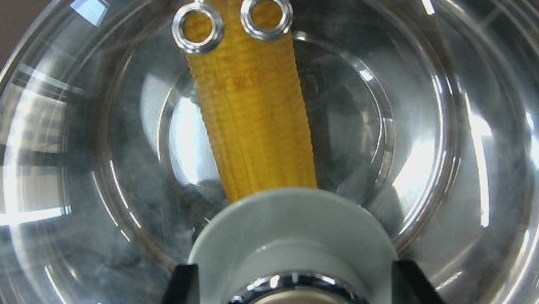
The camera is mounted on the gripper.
Moving straight along its axis, the tool tip reaches the level of the lid after 7.9 centimeters.
Measured from the fingertips, the corn is 8.7 centimeters away.
Getting the TCP in line with the lid takes 7.8 centimeters to the right and 6.0 centimeters up.
